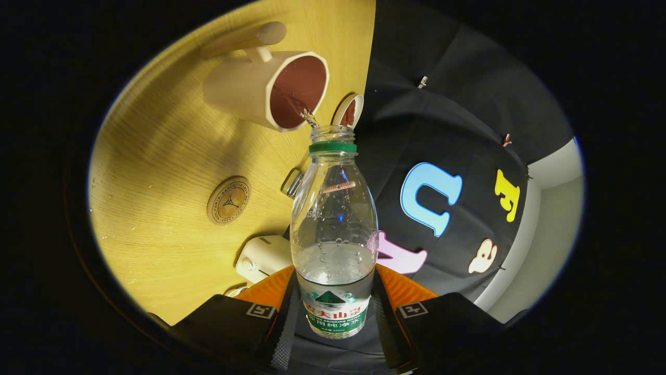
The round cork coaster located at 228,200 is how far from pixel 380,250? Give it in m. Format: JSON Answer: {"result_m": 0.611}
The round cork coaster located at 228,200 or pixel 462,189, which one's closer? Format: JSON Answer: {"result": "round cork coaster located at 228,200"}
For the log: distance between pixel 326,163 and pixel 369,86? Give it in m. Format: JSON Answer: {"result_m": 0.946}
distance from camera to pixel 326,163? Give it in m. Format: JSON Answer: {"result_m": 0.100}
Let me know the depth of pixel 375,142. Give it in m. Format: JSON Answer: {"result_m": 0.739}
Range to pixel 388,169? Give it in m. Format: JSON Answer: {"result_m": 0.715}
